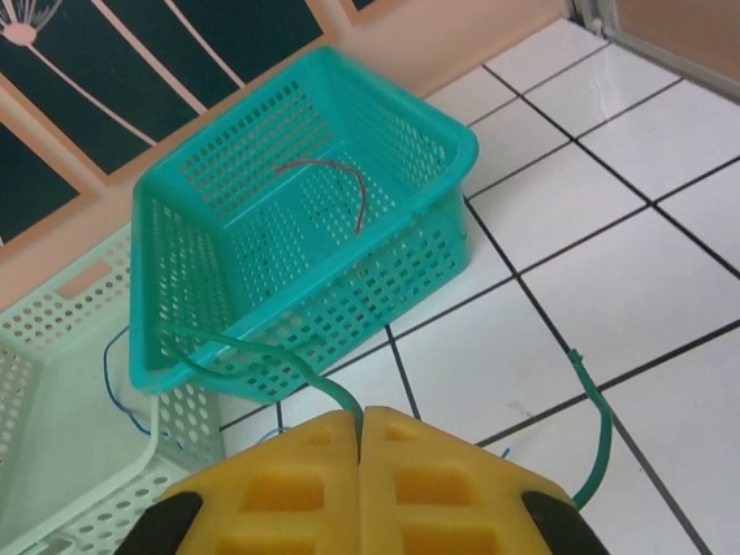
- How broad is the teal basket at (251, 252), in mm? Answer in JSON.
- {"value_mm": 259}
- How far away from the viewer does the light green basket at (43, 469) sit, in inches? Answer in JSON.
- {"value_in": 19}
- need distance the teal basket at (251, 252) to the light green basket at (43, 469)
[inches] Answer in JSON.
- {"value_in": 11}
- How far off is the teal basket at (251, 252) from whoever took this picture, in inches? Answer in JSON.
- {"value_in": 22}
